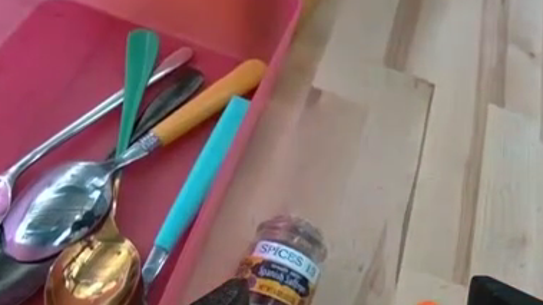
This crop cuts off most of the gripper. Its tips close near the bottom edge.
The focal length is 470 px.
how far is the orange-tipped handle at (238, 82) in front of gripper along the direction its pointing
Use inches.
8.5 inches
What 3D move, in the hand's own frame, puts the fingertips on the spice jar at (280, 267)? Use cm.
2.8 centimetres left, 4.3 centimetres down, 10.2 centimetres forward
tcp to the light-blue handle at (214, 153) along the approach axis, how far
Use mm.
171 millimetres
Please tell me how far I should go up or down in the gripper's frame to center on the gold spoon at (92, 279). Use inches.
1.8 inches down
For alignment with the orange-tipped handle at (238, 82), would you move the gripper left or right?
Left
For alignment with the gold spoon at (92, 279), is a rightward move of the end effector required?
No
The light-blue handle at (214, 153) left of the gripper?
Yes
